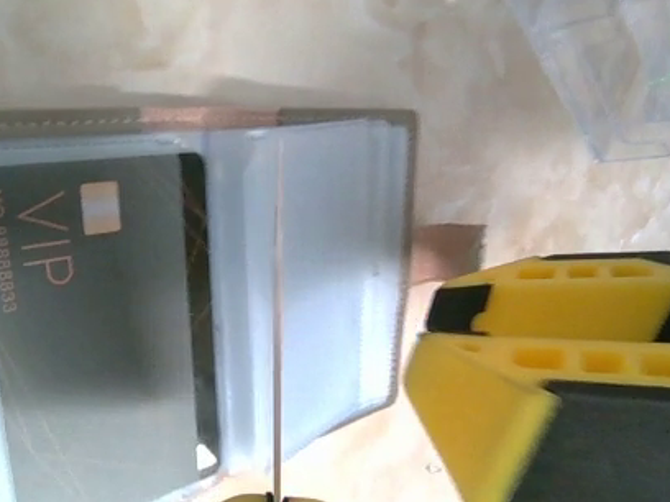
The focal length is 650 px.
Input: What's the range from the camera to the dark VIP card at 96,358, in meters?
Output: 0.140 m
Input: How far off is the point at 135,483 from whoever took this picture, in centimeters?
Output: 15.2 cm
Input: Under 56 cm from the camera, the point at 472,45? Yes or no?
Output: yes
